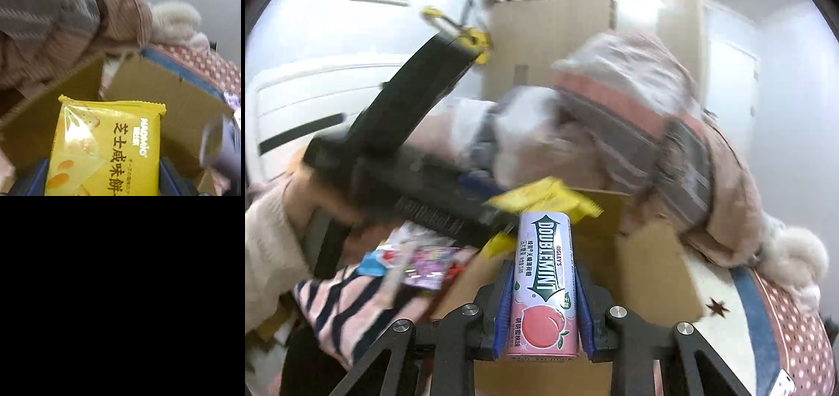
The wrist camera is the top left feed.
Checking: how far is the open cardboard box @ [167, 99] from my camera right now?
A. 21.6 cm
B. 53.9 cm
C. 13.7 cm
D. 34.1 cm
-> A.
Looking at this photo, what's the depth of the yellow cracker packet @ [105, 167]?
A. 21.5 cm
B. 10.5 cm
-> B.
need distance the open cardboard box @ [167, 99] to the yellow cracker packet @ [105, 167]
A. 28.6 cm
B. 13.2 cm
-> B.
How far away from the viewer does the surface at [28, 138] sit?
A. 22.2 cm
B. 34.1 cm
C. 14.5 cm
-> C.
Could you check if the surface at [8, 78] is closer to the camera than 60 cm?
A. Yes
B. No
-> A.
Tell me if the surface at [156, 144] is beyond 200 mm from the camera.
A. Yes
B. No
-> B.
